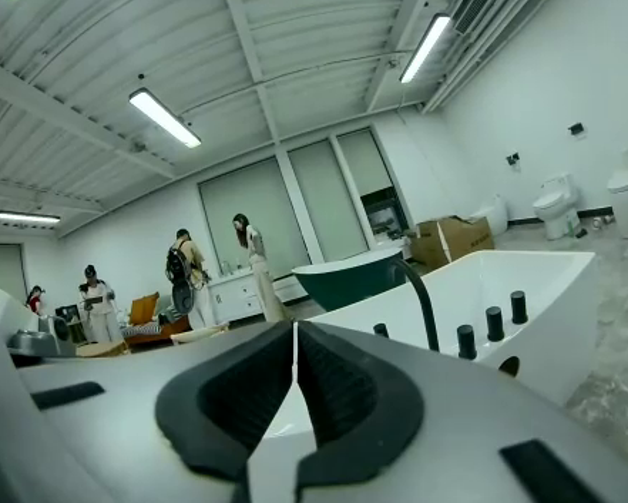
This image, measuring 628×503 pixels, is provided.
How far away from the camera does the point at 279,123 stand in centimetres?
309.2

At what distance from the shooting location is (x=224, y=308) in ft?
10.161

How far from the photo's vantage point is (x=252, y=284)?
3091 mm

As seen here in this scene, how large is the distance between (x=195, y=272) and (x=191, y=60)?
2.637 meters

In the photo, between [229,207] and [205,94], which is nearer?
[205,94]

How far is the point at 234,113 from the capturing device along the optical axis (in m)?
2.410

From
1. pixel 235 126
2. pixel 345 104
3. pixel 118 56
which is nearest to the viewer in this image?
pixel 118 56

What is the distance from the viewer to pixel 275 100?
8.084ft

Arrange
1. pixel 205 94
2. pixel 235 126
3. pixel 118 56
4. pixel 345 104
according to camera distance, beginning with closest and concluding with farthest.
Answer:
pixel 118 56
pixel 205 94
pixel 235 126
pixel 345 104

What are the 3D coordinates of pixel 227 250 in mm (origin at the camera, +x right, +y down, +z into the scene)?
(-1515, 4, 3604)

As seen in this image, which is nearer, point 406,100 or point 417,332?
point 417,332

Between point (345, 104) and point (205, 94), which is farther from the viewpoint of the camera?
point (345, 104)

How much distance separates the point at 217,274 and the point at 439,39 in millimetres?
4989

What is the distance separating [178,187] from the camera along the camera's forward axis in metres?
3.388

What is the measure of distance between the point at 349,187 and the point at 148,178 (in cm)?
365.1

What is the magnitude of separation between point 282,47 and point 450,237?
289.2cm

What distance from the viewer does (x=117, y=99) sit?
130.9 centimetres

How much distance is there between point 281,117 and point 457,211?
3554mm

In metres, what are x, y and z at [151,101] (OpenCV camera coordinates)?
(-1.439, -1.276, 1.301)

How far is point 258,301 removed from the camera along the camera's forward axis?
122.49 inches

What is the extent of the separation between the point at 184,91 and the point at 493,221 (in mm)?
4592

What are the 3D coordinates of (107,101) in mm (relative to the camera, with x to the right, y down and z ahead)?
(-2084, -1418, 1265)

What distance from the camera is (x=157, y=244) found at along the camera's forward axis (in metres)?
3.418
